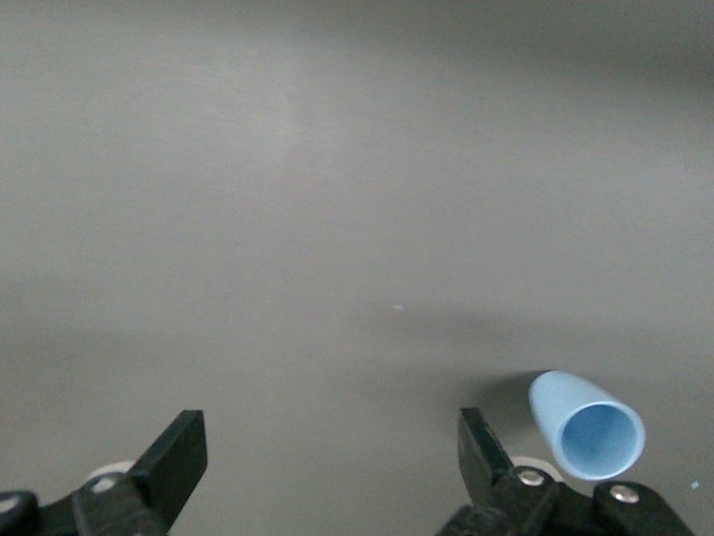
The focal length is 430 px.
How far are the surface at (572, 286) and the surface at (440, 59) from each other? In cm, please. Round it. Say it as you would aloud. Twenty-eight centimetres
What distance separates the surface at (331, 430) from the camera? In cm, please. Round it. Say it as you would aloud. Fifty-one centimetres
What distance separates the surface at (392, 192) from the camera? In cm, please. Round it. Say it as you would aloud. Forty-seven centimetres
In this picture, how far from the camera is the surface at (440, 59)? In cm, please. Round it. Say it as you would aloud. Forty-five centimetres
